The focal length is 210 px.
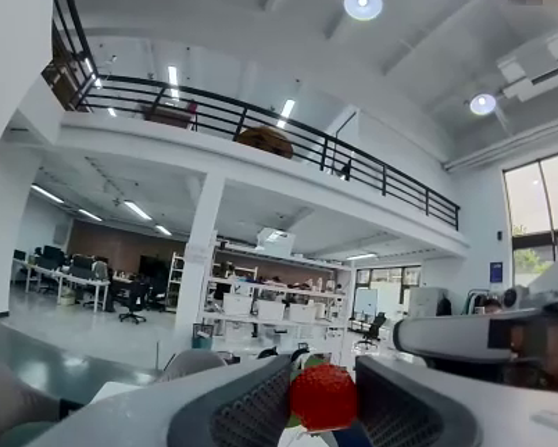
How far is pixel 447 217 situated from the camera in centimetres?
406.8

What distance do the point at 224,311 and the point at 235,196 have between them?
215.5 cm

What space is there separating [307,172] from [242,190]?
1298 mm

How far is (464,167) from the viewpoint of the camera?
4084 mm

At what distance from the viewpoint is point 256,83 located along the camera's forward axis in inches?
209.69

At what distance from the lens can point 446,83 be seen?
343.8 cm

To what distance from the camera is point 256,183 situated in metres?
2.699

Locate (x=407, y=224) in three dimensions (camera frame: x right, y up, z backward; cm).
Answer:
(224.1, 4.4, -324.9)

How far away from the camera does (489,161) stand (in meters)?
3.634

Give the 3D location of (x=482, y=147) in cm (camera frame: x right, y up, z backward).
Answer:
(504.3, 223.0, -377.7)

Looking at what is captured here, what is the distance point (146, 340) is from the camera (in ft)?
11.380

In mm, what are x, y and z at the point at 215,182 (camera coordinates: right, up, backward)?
(-763, 497, -2576)

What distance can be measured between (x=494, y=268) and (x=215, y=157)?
18.237 feet

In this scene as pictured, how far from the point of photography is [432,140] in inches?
172.78

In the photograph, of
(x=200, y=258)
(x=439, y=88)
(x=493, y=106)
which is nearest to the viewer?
(x=200, y=258)

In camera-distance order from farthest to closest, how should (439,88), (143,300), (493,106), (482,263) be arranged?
1. (143,300)
2. (439,88)
3. (482,263)
4. (493,106)

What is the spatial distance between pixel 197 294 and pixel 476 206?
5.982 meters

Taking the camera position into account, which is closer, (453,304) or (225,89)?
(453,304)

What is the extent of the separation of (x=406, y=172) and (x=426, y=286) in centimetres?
298.5

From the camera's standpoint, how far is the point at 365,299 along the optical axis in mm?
6542

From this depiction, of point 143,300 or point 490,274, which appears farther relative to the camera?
point 143,300

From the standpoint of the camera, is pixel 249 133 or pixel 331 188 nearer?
pixel 331 188

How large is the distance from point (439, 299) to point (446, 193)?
108.23 inches
